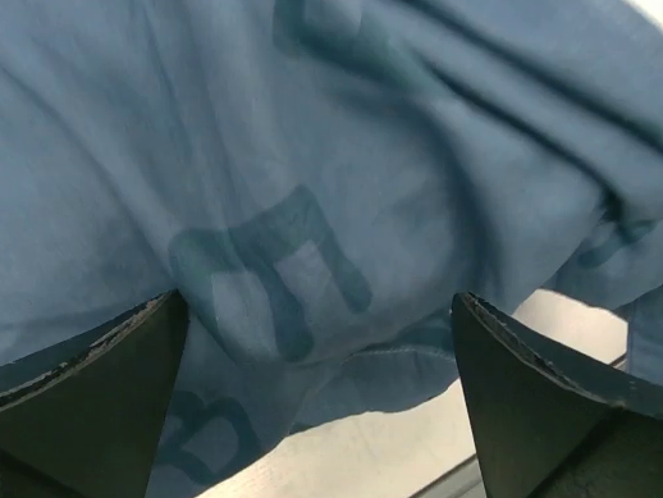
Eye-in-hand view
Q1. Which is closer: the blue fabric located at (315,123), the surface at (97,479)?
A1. surface at (97,479)

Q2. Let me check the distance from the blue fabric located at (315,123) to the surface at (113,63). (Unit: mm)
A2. 56

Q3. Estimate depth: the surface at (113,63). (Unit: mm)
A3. 131

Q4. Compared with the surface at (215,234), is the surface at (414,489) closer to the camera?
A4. No

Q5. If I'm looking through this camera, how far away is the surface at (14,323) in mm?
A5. 136

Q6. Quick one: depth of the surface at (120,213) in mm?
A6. 140

